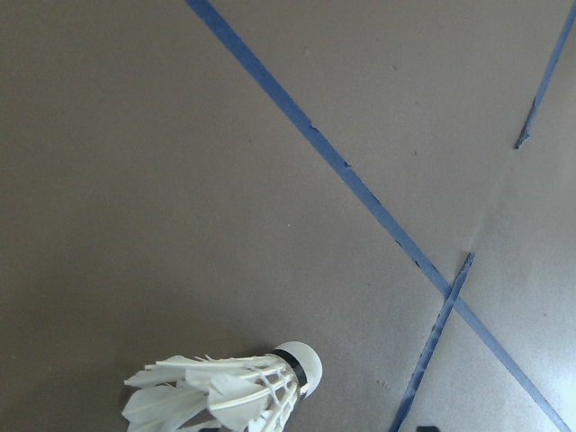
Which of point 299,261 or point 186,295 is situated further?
point 299,261

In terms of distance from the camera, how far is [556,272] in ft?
1.320

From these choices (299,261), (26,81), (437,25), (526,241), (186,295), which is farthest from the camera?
(526,241)

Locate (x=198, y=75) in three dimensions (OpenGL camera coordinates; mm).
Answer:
(-42, 70, -200)

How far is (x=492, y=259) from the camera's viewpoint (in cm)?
34.0

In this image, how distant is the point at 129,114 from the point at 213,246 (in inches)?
2.72

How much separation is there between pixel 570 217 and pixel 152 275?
41.5 centimetres

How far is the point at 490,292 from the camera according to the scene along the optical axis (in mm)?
338

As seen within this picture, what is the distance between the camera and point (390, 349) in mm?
270

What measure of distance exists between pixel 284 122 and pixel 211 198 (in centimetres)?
6.0

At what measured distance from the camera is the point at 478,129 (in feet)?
1.086

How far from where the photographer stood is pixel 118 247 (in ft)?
0.583

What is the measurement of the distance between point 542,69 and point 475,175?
15.4cm

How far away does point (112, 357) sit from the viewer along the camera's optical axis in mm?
175

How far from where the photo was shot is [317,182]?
23.9 centimetres

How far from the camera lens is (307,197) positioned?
0.770ft

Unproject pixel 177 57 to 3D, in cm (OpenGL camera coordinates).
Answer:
(-5.0, 7.6, -19.4)

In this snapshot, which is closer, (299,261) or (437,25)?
(299,261)

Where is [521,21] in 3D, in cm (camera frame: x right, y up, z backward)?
(20.6, 17.9, -37.2)

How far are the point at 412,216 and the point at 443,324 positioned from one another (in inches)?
3.26

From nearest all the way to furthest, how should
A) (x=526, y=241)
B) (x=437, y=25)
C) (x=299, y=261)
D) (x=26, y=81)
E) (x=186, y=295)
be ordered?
1. (x=26, y=81)
2. (x=186, y=295)
3. (x=299, y=261)
4. (x=437, y=25)
5. (x=526, y=241)

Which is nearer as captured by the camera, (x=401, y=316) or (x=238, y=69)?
(x=238, y=69)

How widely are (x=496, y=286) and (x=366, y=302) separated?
0.479 ft
